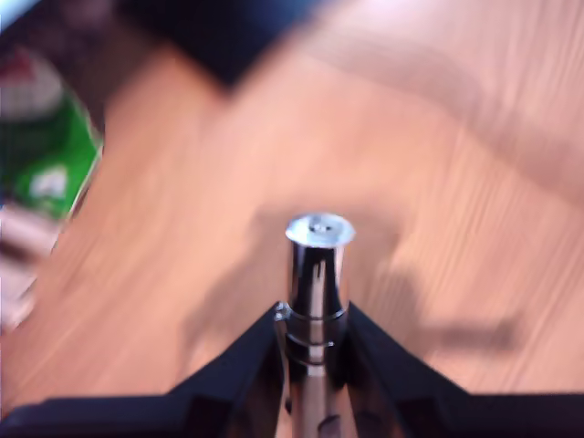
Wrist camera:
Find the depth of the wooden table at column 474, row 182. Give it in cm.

25.2 centimeters from the camera.

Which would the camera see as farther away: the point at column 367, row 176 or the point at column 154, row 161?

the point at column 154, row 161

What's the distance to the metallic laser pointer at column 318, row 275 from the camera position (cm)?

I'd estimate 9.3 centimeters.

